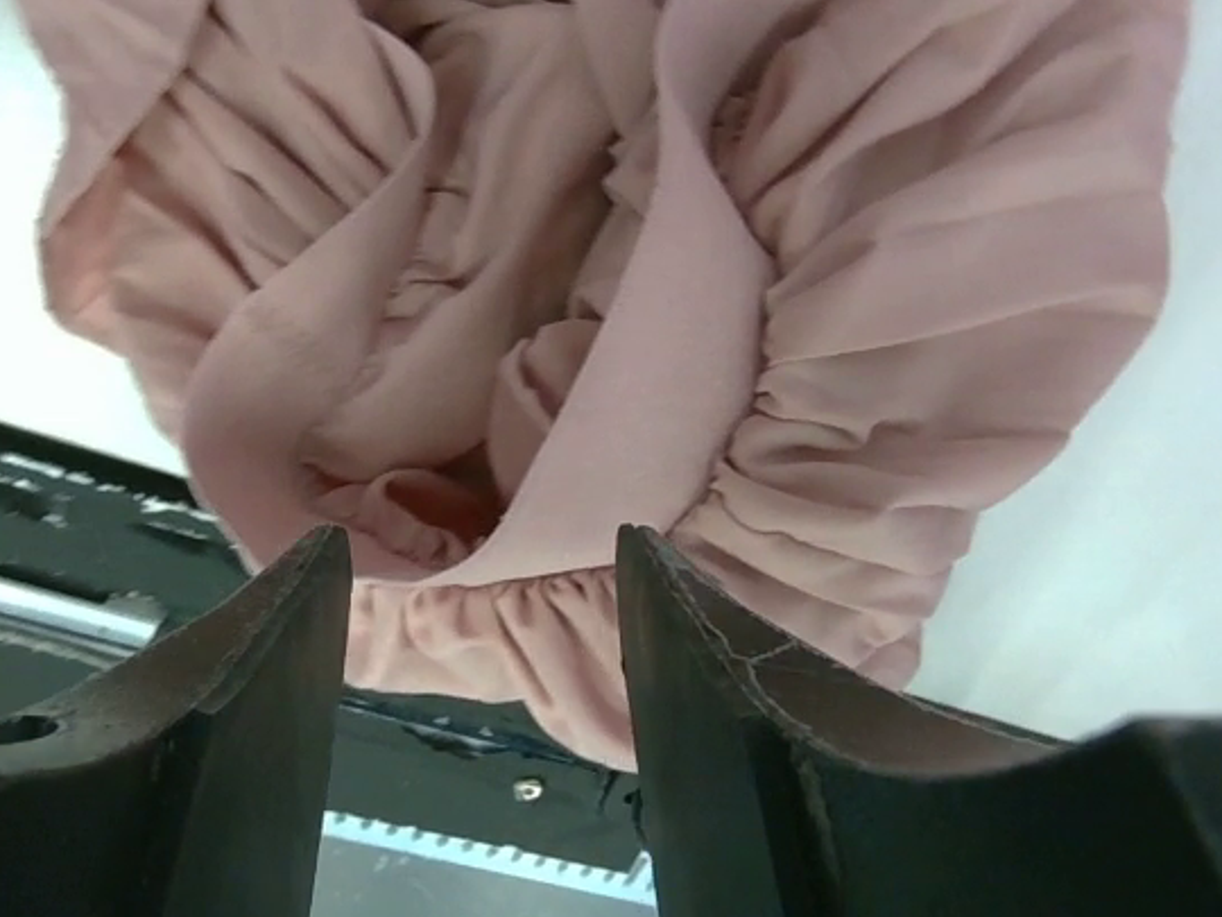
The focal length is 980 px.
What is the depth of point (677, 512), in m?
0.20
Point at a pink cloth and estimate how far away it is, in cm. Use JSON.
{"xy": [605, 204], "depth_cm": 24.1}
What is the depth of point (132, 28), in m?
0.22
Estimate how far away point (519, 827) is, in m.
0.40
